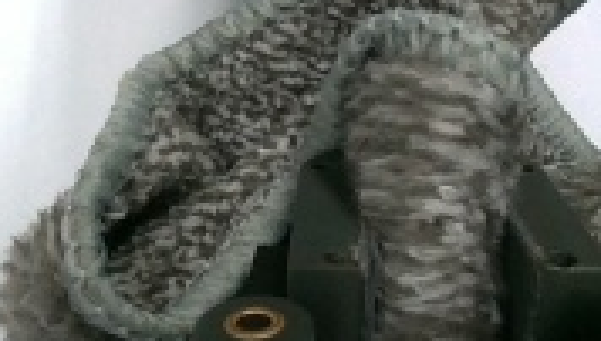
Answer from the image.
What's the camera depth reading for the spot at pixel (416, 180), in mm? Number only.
85

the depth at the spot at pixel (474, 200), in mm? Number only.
85

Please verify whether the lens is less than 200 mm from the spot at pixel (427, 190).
yep

